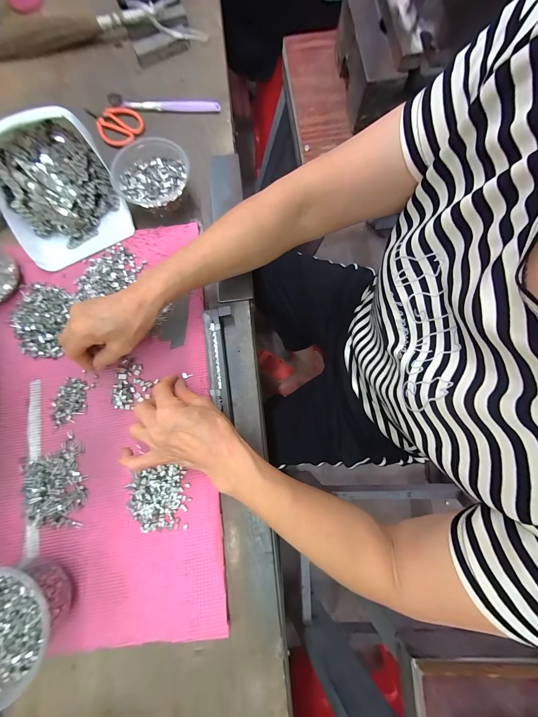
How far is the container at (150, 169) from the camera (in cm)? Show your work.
Edges: (110, 172), (189, 172)
Real size parallel to the image plane ≈ 11.7 cm
Size in the image = 189 - 110 = 79 px
Focal length ≈ 260 px
Depth = focal length * real size / size in the image = 260 * 11.7 / 79 = 38.5 cm
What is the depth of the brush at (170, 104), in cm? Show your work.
Edges: (108, 101), (221, 109)
Real size parallel to the image plane ≈ 19.0 cm
Size in the image = sqrt((221 - 108)^2 + (109 - 101)^2) = 113 px
Depth = focal length * real size / size in the image = 260 * 19.0 / 113 = 43.7 cm
